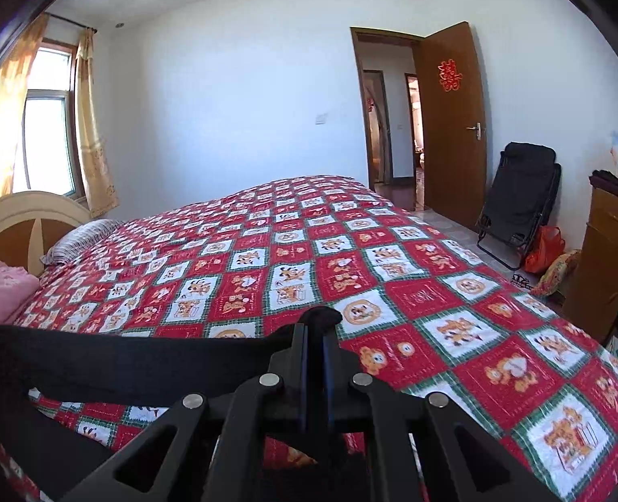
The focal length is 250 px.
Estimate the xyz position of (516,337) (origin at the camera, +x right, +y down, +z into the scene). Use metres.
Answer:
(0.231, 0.092, 0.191)

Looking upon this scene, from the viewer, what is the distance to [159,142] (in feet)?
6.306

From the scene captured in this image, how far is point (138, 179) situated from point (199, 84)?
3.619ft

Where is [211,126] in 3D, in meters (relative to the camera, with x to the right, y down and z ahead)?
(-0.902, -1.168, 1.976)

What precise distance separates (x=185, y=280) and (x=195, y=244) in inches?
8.97

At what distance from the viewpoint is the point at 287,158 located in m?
2.211

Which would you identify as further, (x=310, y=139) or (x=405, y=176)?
(x=405, y=176)

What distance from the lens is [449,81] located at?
5.427ft

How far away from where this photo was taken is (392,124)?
11.783 feet

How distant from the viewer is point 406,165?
3.917 metres

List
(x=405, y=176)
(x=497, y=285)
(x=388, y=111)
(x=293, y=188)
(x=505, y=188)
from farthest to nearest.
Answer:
1. (x=405, y=176)
2. (x=388, y=111)
3. (x=505, y=188)
4. (x=293, y=188)
5. (x=497, y=285)

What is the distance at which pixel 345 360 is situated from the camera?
0.287 ft

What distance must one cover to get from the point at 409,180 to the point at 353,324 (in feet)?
14.180

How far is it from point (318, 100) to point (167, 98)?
1465 millimetres

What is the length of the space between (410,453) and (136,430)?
0.296m

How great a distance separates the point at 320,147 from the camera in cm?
220.7

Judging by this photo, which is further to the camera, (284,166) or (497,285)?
(284,166)

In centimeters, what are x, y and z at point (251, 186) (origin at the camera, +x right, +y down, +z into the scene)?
(-54.8, -62.0, 225.7)

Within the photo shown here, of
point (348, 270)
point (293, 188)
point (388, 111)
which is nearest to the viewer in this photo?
point (348, 270)

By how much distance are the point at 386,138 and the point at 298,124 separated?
2184 millimetres

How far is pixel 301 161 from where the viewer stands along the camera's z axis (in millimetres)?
2241

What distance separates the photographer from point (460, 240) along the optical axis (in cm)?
189.0
